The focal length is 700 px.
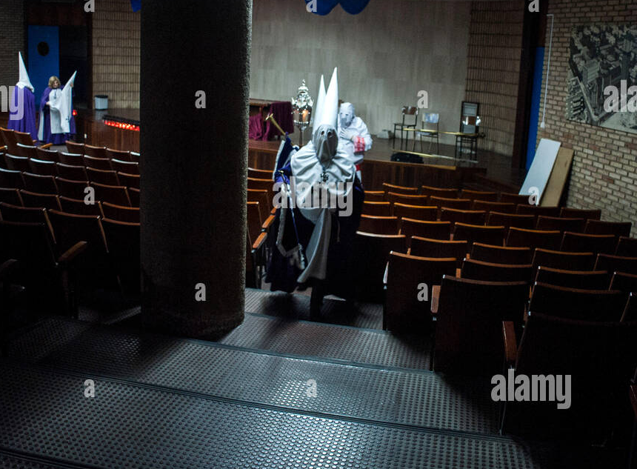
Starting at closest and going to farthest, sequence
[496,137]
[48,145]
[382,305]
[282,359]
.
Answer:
[282,359] → [382,305] → [48,145] → [496,137]

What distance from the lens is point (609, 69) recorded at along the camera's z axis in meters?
10.1

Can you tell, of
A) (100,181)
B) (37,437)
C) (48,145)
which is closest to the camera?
(37,437)

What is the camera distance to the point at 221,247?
4831mm

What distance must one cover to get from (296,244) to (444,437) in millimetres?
2578

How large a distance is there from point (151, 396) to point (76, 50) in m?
21.7

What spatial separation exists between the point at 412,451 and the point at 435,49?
17152 millimetres

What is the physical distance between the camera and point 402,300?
521cm

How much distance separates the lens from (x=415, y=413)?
3.78 metres

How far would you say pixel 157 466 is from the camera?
3.02 m

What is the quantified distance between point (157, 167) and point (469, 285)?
7.25 ft

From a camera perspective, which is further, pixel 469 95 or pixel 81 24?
pixel 81 24

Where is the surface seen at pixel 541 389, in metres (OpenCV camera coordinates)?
(1.11, 0.78, 3.50)

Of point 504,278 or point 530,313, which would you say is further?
point 504,278

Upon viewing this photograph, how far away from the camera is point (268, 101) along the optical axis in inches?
807

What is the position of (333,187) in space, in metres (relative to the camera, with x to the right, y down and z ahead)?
(0.12, -0.38, 5.55)

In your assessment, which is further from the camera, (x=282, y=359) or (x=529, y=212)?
(x=529, y=212)

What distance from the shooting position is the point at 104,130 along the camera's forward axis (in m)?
17.8

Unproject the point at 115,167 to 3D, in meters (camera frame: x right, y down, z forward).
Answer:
(-2.61, -0.87, 8.94)

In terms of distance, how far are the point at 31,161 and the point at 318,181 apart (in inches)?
171

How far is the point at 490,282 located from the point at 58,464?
8.75 ft

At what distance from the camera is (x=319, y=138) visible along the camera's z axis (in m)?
5.62

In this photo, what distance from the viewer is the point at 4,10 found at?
66.3 feet
